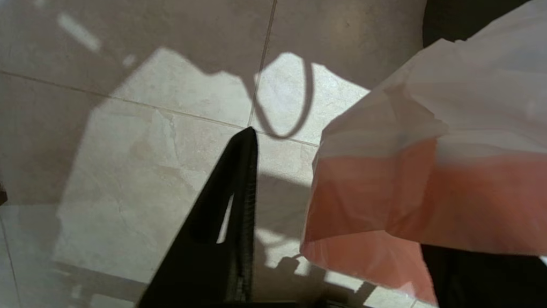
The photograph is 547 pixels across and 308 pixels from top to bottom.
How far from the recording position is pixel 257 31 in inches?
13.61

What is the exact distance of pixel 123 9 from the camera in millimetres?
349

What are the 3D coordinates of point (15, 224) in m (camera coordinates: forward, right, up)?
(0.501, -0.353, -0.097)

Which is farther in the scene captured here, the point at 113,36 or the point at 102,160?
the point at 102,160

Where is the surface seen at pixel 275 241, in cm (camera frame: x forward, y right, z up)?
(47.9, 0.4, -12.0)

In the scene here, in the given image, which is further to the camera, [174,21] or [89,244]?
[89,244]

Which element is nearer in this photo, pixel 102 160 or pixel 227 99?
pixel 227 99

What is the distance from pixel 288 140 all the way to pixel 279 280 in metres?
0.233

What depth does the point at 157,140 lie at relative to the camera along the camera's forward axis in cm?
41.6

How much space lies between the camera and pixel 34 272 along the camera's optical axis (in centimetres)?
54.7

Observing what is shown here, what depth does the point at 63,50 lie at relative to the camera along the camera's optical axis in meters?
0.376

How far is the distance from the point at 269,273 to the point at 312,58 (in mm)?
317

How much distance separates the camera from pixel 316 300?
0.530m

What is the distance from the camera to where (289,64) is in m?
0.358

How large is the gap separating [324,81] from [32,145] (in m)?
0.356

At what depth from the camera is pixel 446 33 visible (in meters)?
0.321

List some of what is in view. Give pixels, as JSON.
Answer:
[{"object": "orange hem", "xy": [382, 202]}]

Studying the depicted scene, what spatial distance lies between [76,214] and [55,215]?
3.1 cm
